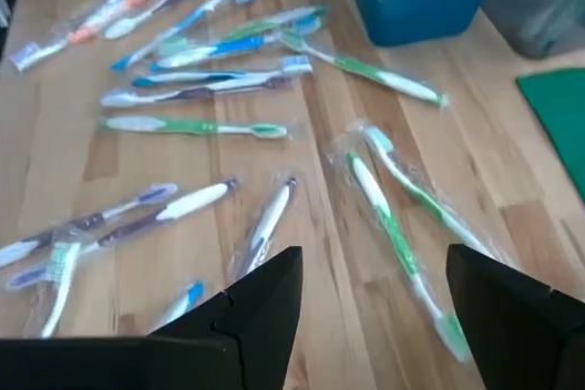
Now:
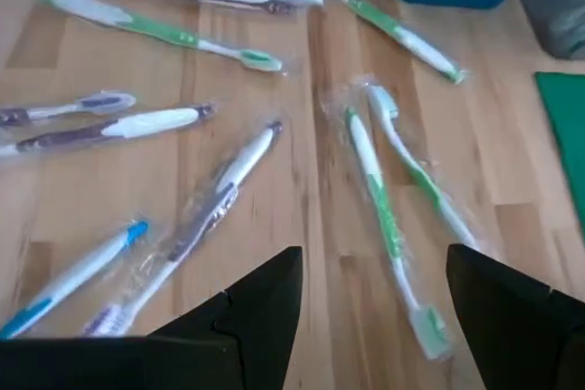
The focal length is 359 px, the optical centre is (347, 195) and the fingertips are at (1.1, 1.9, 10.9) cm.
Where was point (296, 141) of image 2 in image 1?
[310, 191]
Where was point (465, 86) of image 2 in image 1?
[451, 107]
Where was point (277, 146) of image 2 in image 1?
[295, 199]
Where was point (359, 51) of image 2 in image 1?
[350, 101]
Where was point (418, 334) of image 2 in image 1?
[445, 339]
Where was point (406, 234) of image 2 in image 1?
[418, 251]
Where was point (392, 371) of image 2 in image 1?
[428, 377]
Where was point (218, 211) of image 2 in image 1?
[255, 263]
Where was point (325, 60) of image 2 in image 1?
[323, 116]
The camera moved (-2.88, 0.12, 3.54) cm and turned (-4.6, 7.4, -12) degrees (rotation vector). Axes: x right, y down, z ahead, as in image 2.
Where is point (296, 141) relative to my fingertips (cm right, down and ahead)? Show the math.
In image 1: (310, 191)
Lens distortion: small
Corrected for the turn = (310, 191) rotated by (4.6, -7.4, 12) degrees = (267, 149)
Disparity in x = 267 - 296 = -29 px
Pixels from centre = 267 - 347 = -80 px
Depth = (focal length * move right - pixels from centre * move ahead) / disparity = (359 * (-2.88) - (-80) * 3.54) / (-29) = (-1033.92 - (-283.2)) / (-29) = -750.72 / (-29) = 25.9 cm
Right of the camera = (x - centre x) * depth / focal length = (296 - 347) * 25.9 / 359 = -3.7 cm
Down from the camera = (y - centre y) * depth / focal length = (141 - 195) * 25.9 / 359 = -3.9 cm
Offset = (right, down, depth) - fingertips = (-3.7, -3.9, 25.9) - (1.1, 1.9, 10.9) = (-4.8, -5.8, 15.0) cm
Would the fingertips close on that exact spot? no
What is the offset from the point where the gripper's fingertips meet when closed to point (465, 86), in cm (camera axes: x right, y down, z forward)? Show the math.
In image 1: (451, 107)
Lens distortion: small
Corrected for the turn = (451, 107) rotated by (4.6, -7.4, 12) degrees = (423, 98)
Disparity in x = 423 - 465 = -42 px
Pixels from centre = 423 - 347 = 76 px
Depth = (focal length * move right - pixels from centre * move ahead) / disparity = (359 * (-2.88) - 76 * 3.54) / (-42) = (-1033.92 - 269.04) / (-42) = -1302.96 / (-42) = 31.0 cm
Right of the camera = (x - centre x) * depth / focal length = (465 - 347) * 31.0 / 359 = 10.2 cm
Down from the camera = (y - centre y) * depth / focal length = (86 - 195) * 31.0 / 359 = -9.4 cm
Offset = (right, down, depth) - fingertips = (10.2, -9.4, 31.0) - (1.1, 1.9, 10.9) = (9.1, -11.3, 20.1) cm
Would the fingertips close on that exact spot? no
